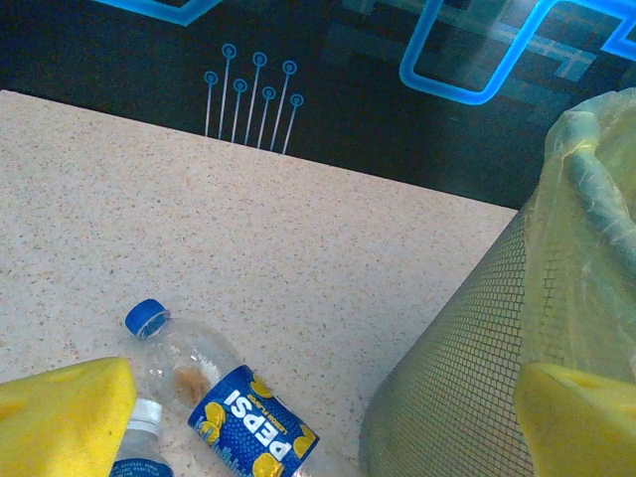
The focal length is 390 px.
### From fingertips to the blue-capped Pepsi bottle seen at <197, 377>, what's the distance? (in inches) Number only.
8.4

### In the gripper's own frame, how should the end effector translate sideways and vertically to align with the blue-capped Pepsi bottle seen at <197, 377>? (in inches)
3.6 left, 5.6 down

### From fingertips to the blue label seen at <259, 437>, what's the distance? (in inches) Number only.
7.5

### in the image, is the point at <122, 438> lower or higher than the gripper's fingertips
lower

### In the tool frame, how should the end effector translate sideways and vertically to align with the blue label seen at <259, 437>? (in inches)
1.6 left, 6.3 down

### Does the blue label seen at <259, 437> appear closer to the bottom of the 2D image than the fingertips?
yes

